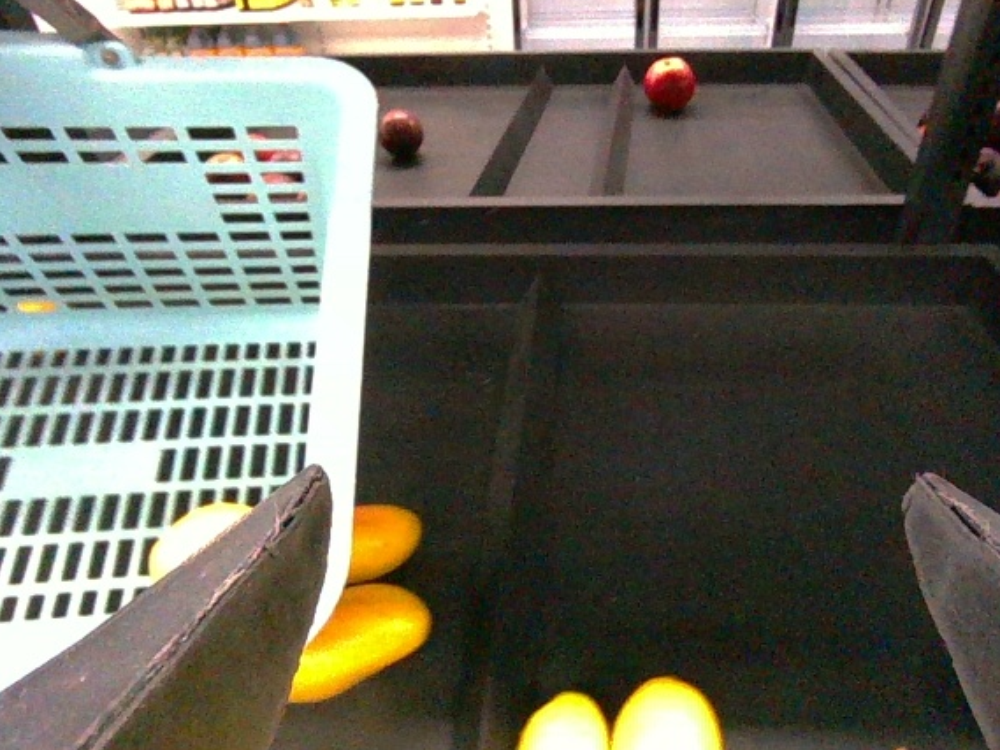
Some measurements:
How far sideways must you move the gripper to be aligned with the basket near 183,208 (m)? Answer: left: 0.230
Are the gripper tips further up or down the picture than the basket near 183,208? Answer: down
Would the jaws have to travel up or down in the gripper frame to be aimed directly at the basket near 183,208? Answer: down
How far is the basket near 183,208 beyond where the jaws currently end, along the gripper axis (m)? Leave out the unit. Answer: 0.314
